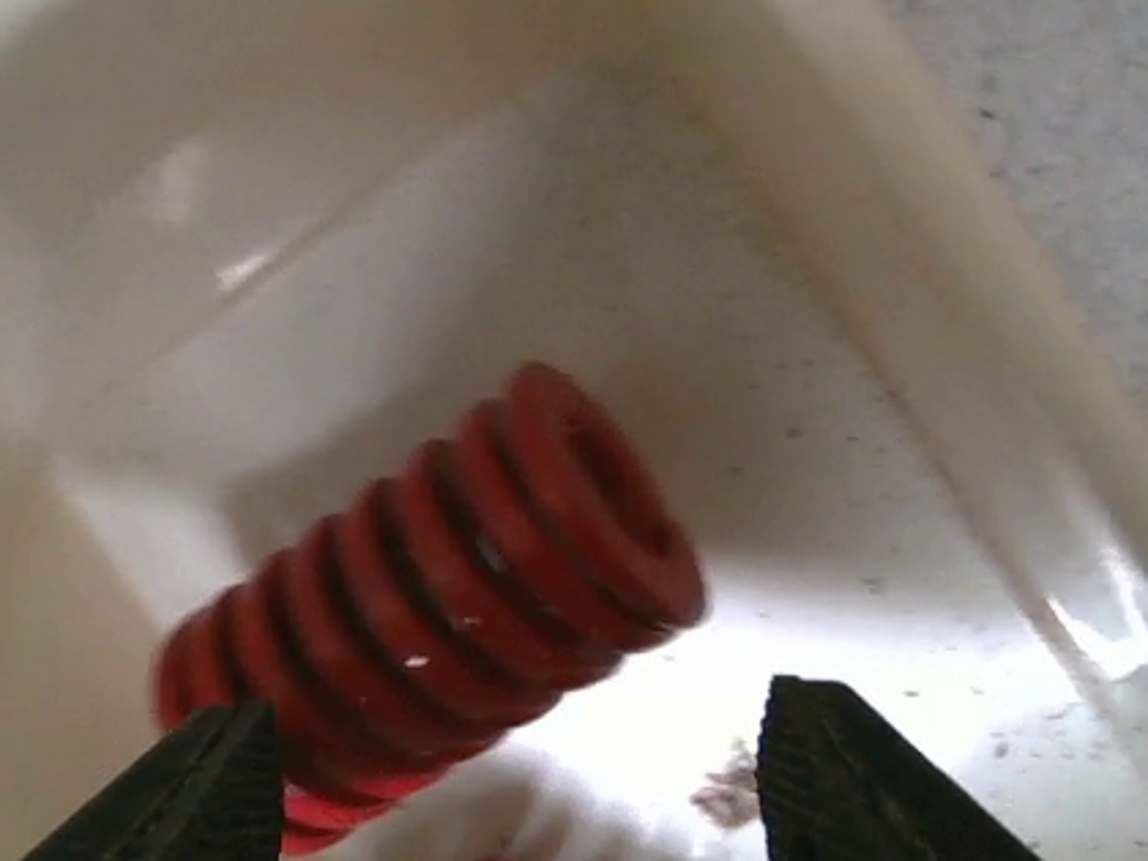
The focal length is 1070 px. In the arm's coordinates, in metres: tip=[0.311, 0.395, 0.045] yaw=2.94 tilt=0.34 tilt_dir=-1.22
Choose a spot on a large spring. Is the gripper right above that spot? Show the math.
Large spring: pixel (433, 583)
Spot straight below the gripper: (509, 718)
Gap right in the image ≈ -0.007 m
Gap up in the image ≈ 0.014 m
Image right, in the arm's axes = (cos(yaw), sin(yaw)) = (cos(2.94), sin(2.94)) = (-0.980, 0.200)
Image up, in the arm's axes = (-sin(yaw), cos(yaw)) = (-0.200, -0.980)
Move = gap right × image right + gap up × image up = -0.007 × (-0.980, 0.200) + 0.014 × (-0.200, -0.980) = (0.004, -0.015) m
Target = tip + move = (0.311, 0.395) + (0.004, -0.015) = (0.315, 0.380) m
Distance to move = √(0.004² + (-0.015)²) = 0.016 m
Lined up (within 0.02 m)? 0.016 < 0.02, so yes
